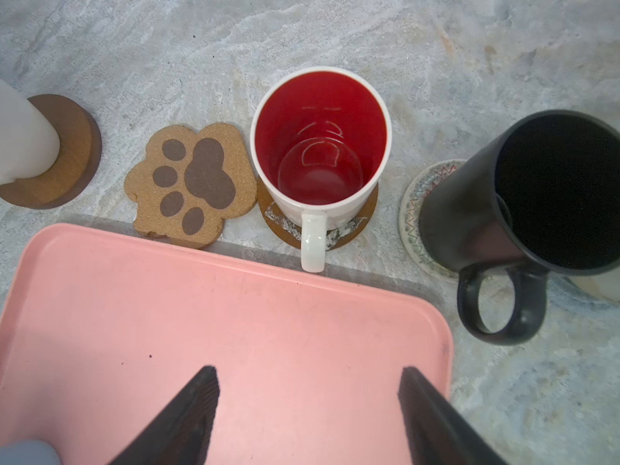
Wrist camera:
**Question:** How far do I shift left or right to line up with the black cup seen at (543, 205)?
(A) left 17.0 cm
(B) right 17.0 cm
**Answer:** (B) right 17.0 cm

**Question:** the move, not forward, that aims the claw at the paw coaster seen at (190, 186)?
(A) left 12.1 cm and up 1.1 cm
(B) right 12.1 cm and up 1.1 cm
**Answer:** (A) left 12.1 cm and up 1.1 cm

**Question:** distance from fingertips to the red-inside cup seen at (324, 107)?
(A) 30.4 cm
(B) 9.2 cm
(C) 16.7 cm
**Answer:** (C) 16.7 cm

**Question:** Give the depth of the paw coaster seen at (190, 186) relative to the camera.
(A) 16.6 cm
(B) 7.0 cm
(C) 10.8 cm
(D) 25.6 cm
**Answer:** (D) 25.6 cm

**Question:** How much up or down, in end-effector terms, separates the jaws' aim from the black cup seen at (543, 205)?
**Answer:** Up 1.9 cm.

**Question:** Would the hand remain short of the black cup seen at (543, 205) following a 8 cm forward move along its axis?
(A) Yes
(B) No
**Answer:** (A) Yes

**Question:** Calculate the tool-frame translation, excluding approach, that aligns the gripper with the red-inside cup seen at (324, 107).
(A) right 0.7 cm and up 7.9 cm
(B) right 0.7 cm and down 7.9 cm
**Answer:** (A) right 0.7 cm and up 7.9 cm

